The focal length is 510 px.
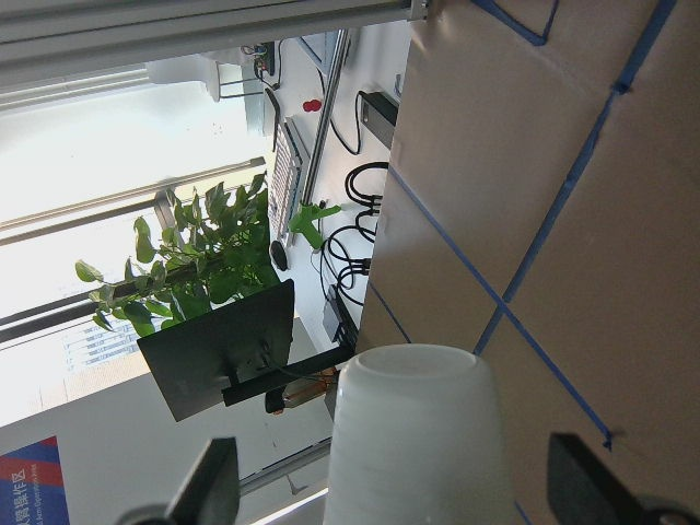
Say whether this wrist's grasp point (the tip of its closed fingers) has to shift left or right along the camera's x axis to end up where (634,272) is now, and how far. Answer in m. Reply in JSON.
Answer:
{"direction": "right", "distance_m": 0.196}

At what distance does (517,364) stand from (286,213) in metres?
0.885

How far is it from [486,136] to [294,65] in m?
0.670

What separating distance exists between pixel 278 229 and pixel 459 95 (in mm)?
1001

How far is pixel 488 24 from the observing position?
0.426 metres

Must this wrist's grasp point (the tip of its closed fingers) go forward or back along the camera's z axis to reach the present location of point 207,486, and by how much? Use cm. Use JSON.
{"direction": "back", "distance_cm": 4.3}

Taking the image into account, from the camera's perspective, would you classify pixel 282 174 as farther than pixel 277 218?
No

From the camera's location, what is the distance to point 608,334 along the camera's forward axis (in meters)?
0.414

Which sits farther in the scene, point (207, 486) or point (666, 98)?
point (666, 98)

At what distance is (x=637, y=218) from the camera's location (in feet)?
1.174

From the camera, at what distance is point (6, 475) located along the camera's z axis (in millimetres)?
2268

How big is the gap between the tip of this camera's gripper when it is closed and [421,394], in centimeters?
1.9

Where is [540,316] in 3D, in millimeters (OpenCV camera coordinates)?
(178, 51, 482)

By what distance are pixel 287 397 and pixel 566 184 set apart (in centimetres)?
115.8

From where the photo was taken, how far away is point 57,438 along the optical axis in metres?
2.385

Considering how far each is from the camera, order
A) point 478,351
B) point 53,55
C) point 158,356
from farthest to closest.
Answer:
1. point 158,356
2. point 478,351
3. point 53,55

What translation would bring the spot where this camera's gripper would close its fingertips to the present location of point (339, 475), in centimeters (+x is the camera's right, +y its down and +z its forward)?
(-1.6, 1.3, 0.9)

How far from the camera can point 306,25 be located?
1.395 ft

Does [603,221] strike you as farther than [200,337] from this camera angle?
No

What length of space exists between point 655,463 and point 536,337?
0.142 metres

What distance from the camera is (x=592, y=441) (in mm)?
472

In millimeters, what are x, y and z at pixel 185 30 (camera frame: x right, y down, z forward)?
(-125, -175, 382)

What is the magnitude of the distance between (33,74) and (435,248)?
0.432m

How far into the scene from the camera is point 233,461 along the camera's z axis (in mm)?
138

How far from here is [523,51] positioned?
40.2 cm

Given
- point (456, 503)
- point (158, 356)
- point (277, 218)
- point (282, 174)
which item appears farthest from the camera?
point (277, 218)

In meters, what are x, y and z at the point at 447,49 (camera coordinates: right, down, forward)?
(0.090, -0.201, 0.481)
